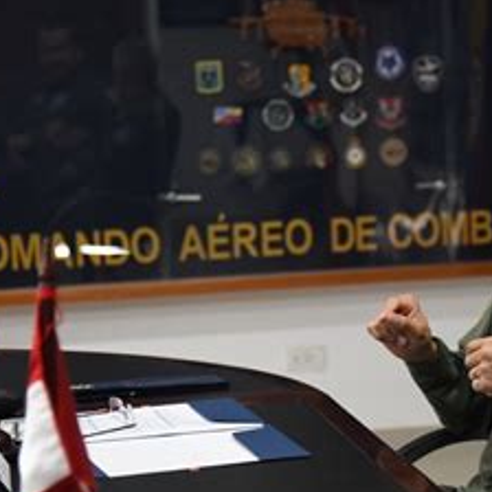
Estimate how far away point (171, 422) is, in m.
2.875
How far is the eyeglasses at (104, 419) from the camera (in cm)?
291.2
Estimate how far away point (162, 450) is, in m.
2.678
